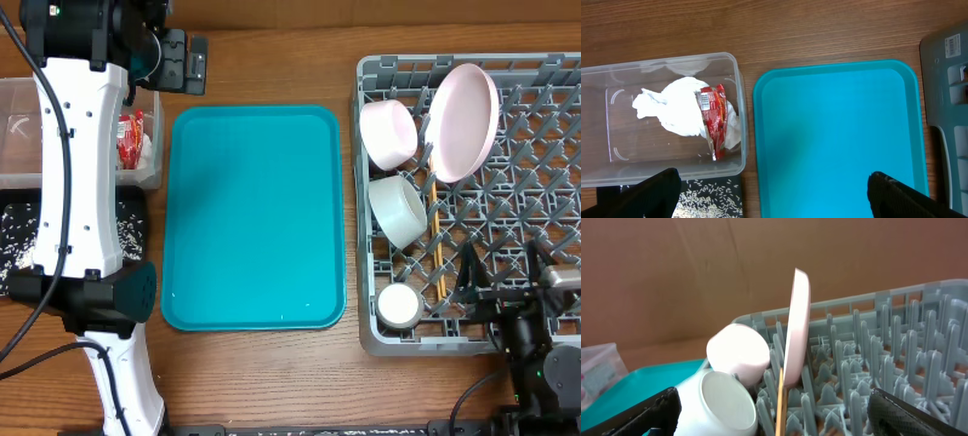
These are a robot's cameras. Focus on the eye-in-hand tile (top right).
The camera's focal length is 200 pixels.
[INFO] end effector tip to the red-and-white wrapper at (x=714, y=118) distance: 283 millimeters
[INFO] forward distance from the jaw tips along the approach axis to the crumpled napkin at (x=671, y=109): 258 millimeters
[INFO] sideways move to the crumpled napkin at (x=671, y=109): 194 millimeters to the left
